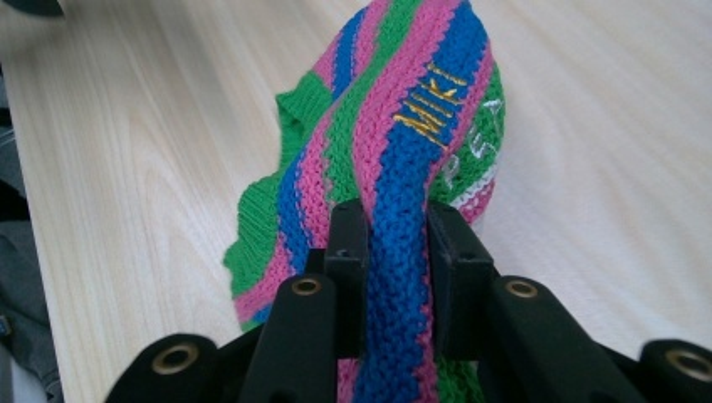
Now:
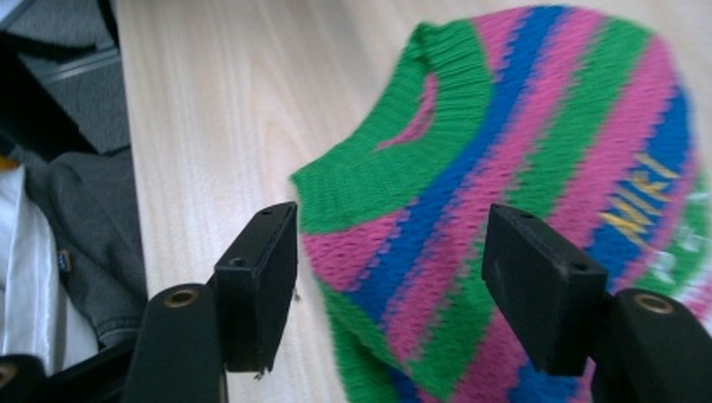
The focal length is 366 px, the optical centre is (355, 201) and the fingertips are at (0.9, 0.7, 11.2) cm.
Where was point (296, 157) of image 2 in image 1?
[172, 196]
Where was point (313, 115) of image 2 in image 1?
[184, 157]
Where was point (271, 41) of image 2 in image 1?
[145, 96]
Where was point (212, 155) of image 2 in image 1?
[100, 208]
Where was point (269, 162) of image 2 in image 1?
[149, 205]
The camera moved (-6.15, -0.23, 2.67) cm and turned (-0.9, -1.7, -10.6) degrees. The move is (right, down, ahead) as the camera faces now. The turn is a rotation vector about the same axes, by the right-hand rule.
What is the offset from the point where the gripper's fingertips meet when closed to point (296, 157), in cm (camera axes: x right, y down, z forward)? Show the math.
In image 1: (172, 196)
Lens distortion: small
Corrected for the turn = (172, 196) rotated by (0.9, 1.7, 10.6) degrees = (190, 158)
Shift in x = 190 − 296 = -106 px
Pixels from centre = 190 − 355 = -165 px
Depth = (focal length × move right − pixels from centre × move ahead) / shift = (366 × (-6.15) − (-165) × 2.67) / (-106) = (-2250.9 − (-440.55)) / (-106) = -1810.35 / (-106) = 17.1 cm
Right of the camera = (x − centre x) × depth / focal length = (296 − 355) × 17.1 / 366 = -2.8 cm
Down from the camera = (y − centre y) × depth / focal length = (157 − 201) × 17.1 / 366 = -2.1 cm
From the fingertips = (right, down, depth) − fingertips = (-2.8, -2.1, 17.1) − (0.9, 0.7, 11.2) = (-3.7, -2.8, 5.9) cm
Would the fingertips close on that exact spot? no
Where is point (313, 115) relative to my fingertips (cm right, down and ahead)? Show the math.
In image 1: (184, 157)
Lens distortion: small
Corrected for the turn = (184, 157) rotated by (0.9, 1.7, 10.6) degrees = (208, 122)
Shift in x = 208 − 313 = -105 px
Pixels from centre = 208 − 355 = -147 px
Depth = (focal length × move right − pixels from centre × move ahead) / shift = (366 × (-6.15) − (-147) × 2.67) / (-105) = (-2250.9 − (-392.49)) / (-105) = -1858.41 / (-105) = 17.7 cm
Right of the camera = (x − centre x) × depth / focal length = (313 − 355) × 17.7 / 366 = -2.0 cm
Down from the camera = (y − centre y) × depth / focal length = (115 − 201) × 17.7 / 366 = -4.2 cm
From the fingertips = (right, down, depth) − fingertips = (-2.0, -4.2, 17.7) − (0.9, 0.7, 11.2) = (-2.9, -4.9, 6.5) cm
Would the fingertips close on that exact spot? no
